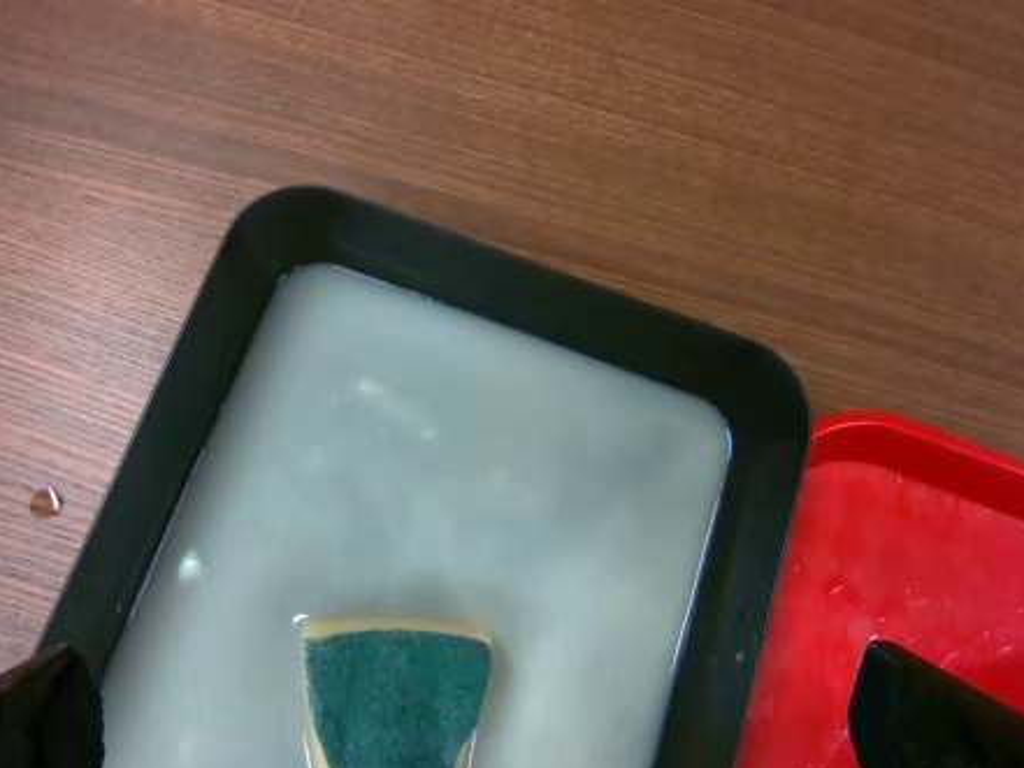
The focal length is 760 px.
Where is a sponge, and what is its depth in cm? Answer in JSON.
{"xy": [395, 720], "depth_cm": 20.9}
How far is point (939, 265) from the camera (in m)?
0.296
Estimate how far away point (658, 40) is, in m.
0.310
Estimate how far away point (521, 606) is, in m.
0.246
